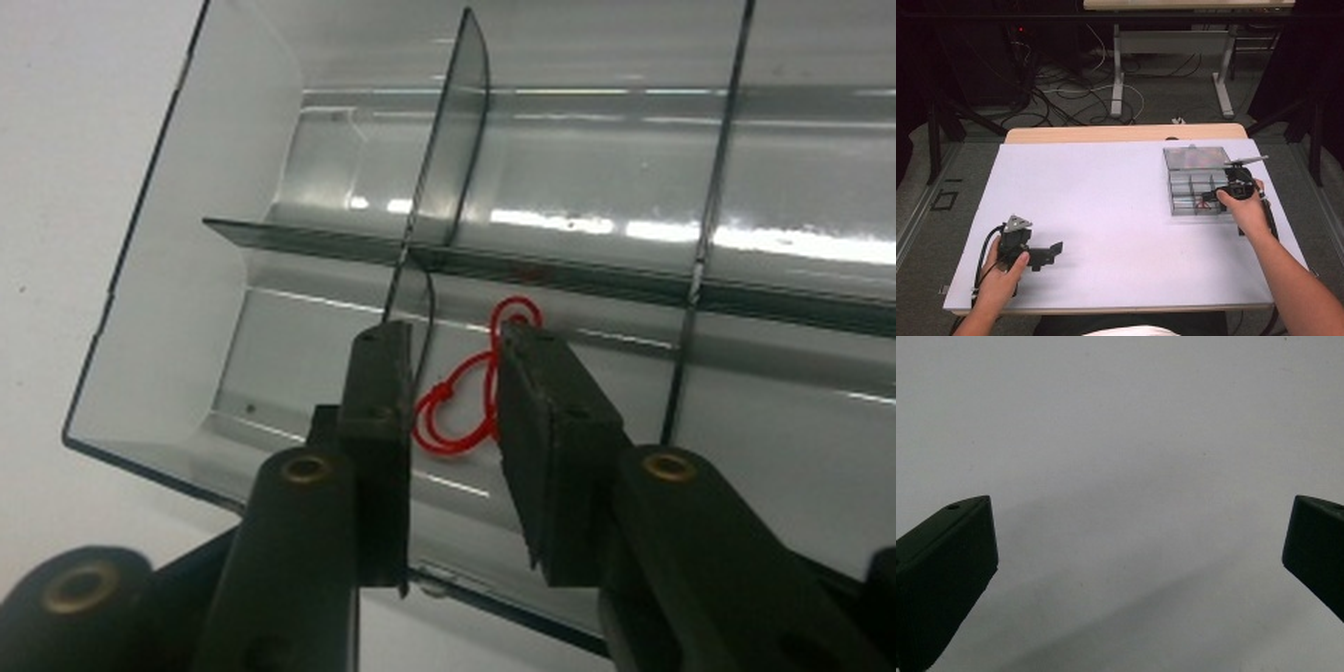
The camera is separated from the point at column 411, row 178 by 16.5 cm.
The distance from the camera to the point at column 712, row 341 comes out to 13.2 cm.
The camera sees the point at column 487, row 240 at a depth of 15.3 cm.
From where the picture was taken, the point at column 487, row 344 is about 14.7 cm away.
From the look of it, the point at column 743, row 263 is 13.3 cm from the camera.
In camera coordinates, the point at column 799, row 397 has a depth of 12.5 cm.
The distance from the camera to the point at column 641, row 279 comes out to 13.1 cm.
